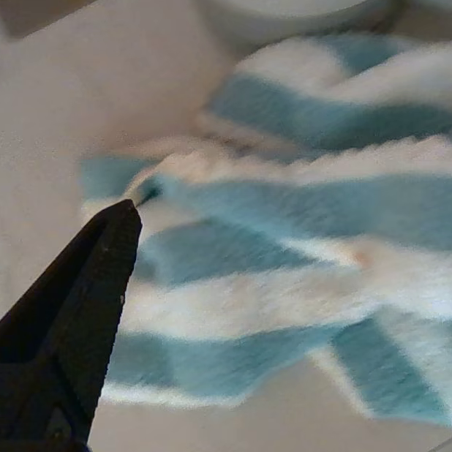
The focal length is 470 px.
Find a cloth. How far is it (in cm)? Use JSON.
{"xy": [368, 213], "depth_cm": 19.8}
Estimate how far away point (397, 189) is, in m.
0.181
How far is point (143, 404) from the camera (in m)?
0.259
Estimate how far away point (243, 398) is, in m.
0.253
